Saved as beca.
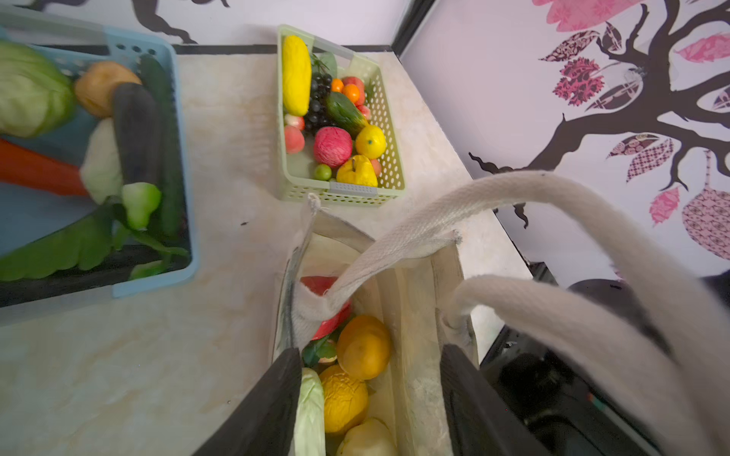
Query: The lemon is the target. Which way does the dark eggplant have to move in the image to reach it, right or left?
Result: right
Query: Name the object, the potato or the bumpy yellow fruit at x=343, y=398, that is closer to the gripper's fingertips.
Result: the bumpy yellow fruit
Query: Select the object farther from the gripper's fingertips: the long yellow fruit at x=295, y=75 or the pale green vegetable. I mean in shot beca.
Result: the long yellow fruit
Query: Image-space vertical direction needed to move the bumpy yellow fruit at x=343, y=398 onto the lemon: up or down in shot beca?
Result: up
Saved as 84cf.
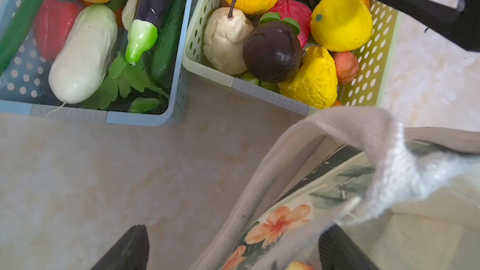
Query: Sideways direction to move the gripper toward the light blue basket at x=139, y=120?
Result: left
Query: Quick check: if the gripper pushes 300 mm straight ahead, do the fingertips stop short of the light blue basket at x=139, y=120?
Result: no
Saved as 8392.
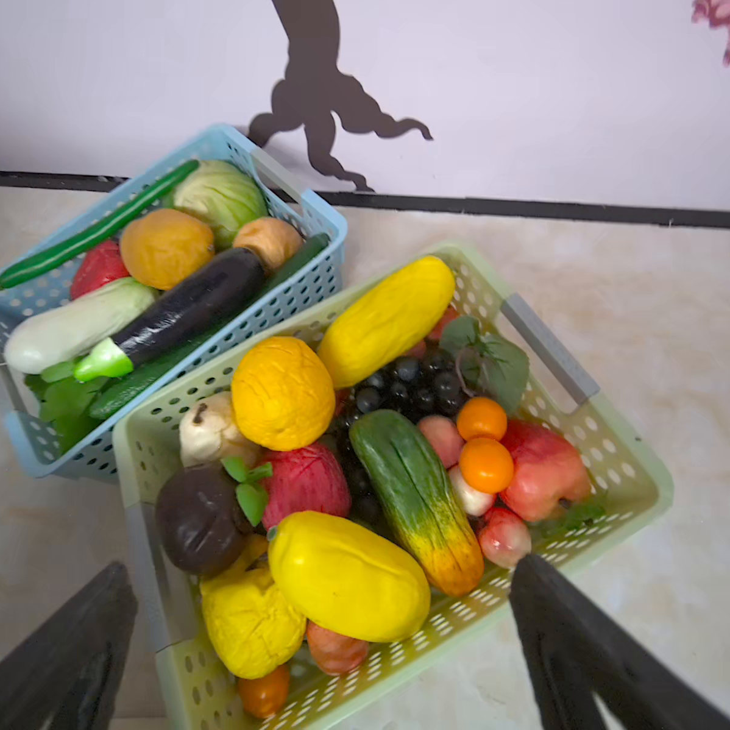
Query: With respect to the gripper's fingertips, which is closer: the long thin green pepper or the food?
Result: the food
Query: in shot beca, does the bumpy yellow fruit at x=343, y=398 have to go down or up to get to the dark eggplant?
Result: up
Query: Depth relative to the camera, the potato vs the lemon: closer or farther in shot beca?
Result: closer
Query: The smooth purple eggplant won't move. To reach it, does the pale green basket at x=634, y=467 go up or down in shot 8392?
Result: up
